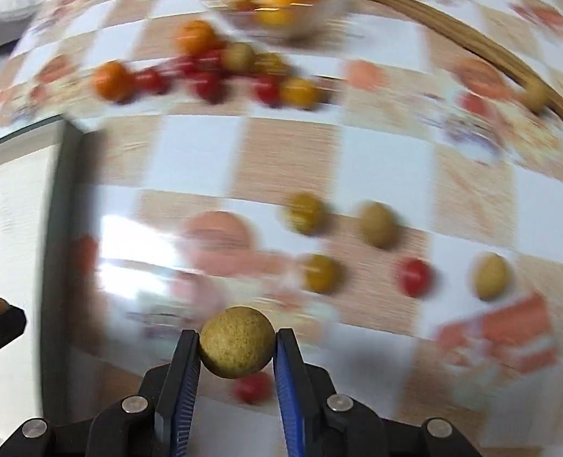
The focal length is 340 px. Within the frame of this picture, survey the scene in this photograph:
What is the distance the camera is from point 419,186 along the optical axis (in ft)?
0.664

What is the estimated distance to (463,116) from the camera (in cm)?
21.1

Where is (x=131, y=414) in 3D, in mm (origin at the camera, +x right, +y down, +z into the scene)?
(-33, 42, 63)

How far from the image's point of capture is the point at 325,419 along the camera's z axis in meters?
0.071

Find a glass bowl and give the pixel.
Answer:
(275,0)

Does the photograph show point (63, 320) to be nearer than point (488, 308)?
No

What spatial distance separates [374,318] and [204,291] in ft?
0.342

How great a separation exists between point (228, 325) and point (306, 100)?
16.5 cm

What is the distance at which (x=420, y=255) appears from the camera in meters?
0.191

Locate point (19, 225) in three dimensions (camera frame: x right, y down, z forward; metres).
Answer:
(-0.227, -0.007, 0.231)

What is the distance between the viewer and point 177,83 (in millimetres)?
249

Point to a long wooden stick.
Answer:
(517, 74)

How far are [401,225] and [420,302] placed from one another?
4.7cm

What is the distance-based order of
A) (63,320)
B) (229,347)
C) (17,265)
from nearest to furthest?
(229,347), (63,320), (17,265)

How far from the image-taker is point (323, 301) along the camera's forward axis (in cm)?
19.2

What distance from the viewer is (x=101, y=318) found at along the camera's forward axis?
20.5 cm

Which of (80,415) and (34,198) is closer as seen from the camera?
(80,415)

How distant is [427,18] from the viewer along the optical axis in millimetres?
230

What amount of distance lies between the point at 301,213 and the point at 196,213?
0.072m
